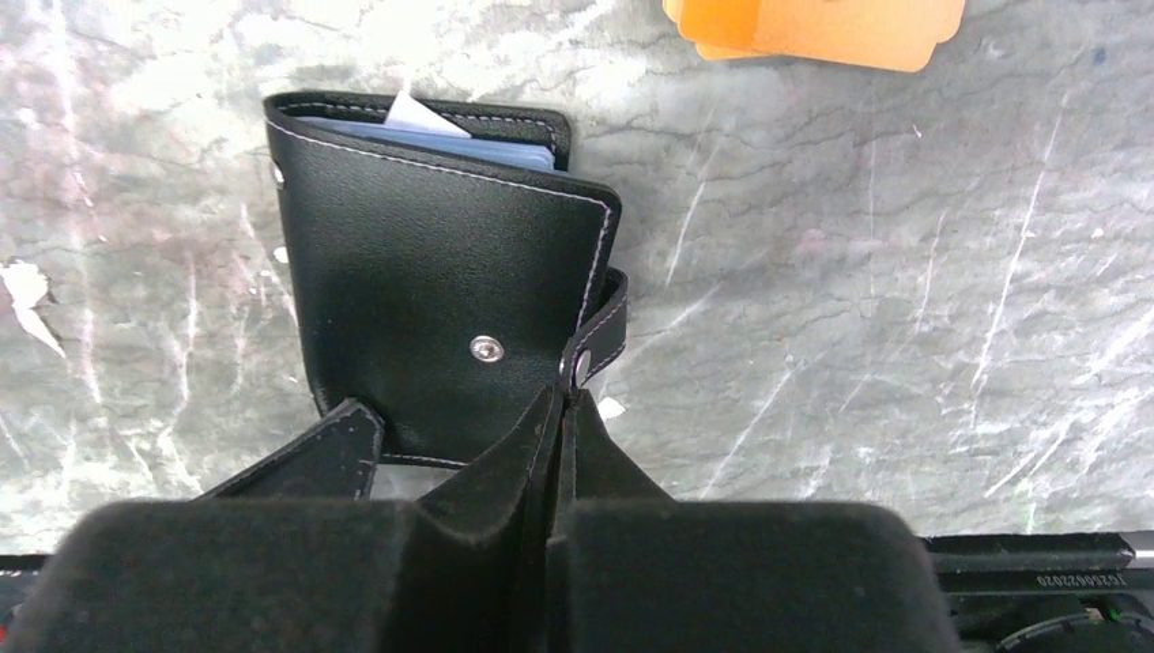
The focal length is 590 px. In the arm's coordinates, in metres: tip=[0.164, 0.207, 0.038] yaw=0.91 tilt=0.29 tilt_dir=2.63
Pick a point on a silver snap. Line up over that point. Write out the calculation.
Silver snap: at (486, 350)
Spot straight below the gripper: (569, 363)
Gap right in the picture ~ -0.022 m
Gap up in the picture ~ 0.003 m
Picture right, in the arm's axes = (cos(yaw), sin(yaw)) = (cos(0.91), sin(0.91)) = (0.614, 0.790)
Picture up, in the arm's axes = (-sin(yaw), cos(yaw)) = (-0.790, 0.614)
Move = gap right * picture right + gap up * picture up = -0.022 * (0.614, 0.790) + 0.003 * (-0.790, 0.614) = (-0.016, -0.016) m
Target = tip + move = (0.164, 0.207) + (-0.016, -0.016) = (0.148, 0.191) m
Length of the move = sqrt((-0.016)**2 + (-0.016)**2) = 0.023 m
Lined up before the move (within 0.02 m)? 0.023 >= 0.02, so no
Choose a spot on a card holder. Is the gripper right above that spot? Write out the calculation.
Card holder: at (451, 245)
Spot straight below the gripper: (569, 363)
Gap right in the picture ~ -0.028 m
Gap up in the picture ~ 0.036 m
Picture right, in the arm's axes = (cos(yaw), sin(yaw)) = (cos(0.91), sin(0.91)) = (0.614, 0.790)
Picture up, in the arm's axes = (-sin(yaw), cos(yaw)) = (-0.790, 0.614)
Move = gap right * picture right + gap up * picture up = -0.028 * (0.614, 0.790) + 0.036 * (-0.790, 0.614) = (-0.046, 0.000) m
Target = tip + move = (0.164, 0.207) + (-0.046, 0.000) = (0.118, 0.207) m
Length of the move = sqrt((-0.046)**2 + 0.000**2) = 0.046 m
Lined up (within 0.02 m)? 0.046 >= 0.02, so no
